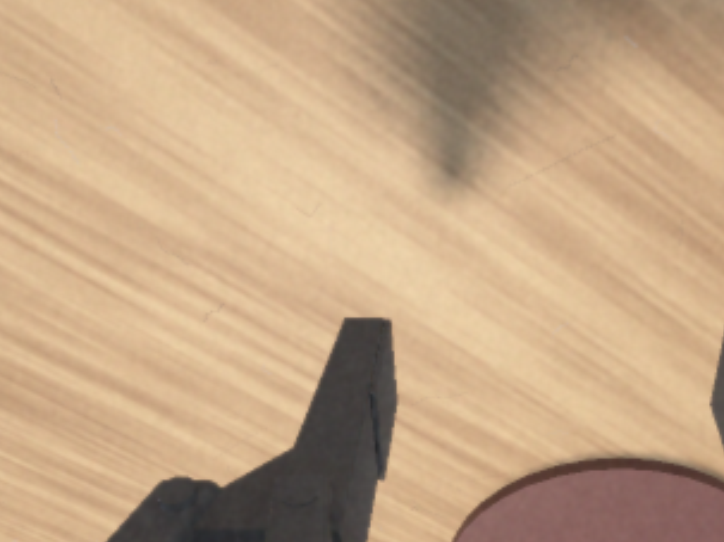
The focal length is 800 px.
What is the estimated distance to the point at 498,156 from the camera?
161mm

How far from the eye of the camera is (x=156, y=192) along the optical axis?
181 millimetres

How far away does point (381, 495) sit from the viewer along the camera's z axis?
0.724 ft

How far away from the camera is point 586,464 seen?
200 millimetres

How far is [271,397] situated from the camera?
0.681 ft

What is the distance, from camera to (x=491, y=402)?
197 mm

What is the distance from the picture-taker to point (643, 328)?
177 millimetres

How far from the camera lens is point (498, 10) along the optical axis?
0.479 feet

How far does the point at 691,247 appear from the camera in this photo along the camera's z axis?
164mm
